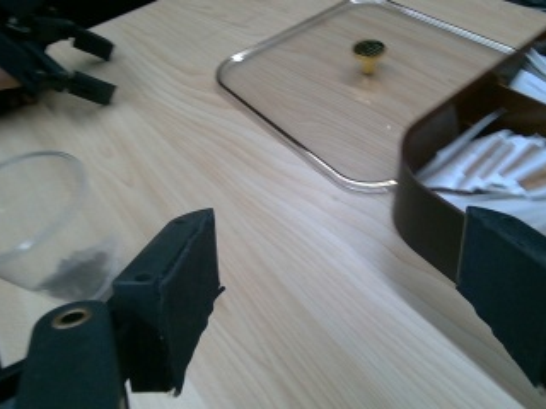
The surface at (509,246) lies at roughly seventy-six millimetres from the camera.
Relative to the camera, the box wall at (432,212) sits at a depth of two hundred three millimetres.
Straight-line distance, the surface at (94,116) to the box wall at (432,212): three hundred forty-four millimetres.
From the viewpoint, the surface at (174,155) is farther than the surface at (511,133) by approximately eighty-three millimetres.
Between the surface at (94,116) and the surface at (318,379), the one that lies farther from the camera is the surface at (94,116).
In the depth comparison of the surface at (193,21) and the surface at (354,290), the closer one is the surface at (354,290).
